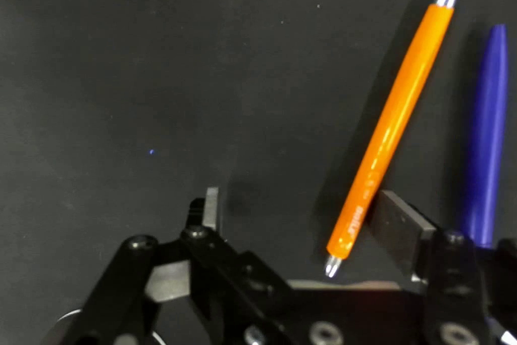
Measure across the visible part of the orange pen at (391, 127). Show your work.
True size: about 1.0 cm
Edge pixels: (378, 122), (402, 132)
Apparent size = sqrt((402 - 378)^2 + (132 - 122)^2) = 26 px
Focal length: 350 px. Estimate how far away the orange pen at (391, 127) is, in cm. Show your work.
Depth = focal length * true size / apparent size = 350 * 1.0 / 26 = 13.5 cm
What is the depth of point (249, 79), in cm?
15.3
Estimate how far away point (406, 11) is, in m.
0.14
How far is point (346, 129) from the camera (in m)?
0.15
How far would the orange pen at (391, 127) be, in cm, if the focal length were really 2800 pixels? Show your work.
Depth = focal length * true size / apparent size = 2800 * 1.0 / 26 = 107.7 cm
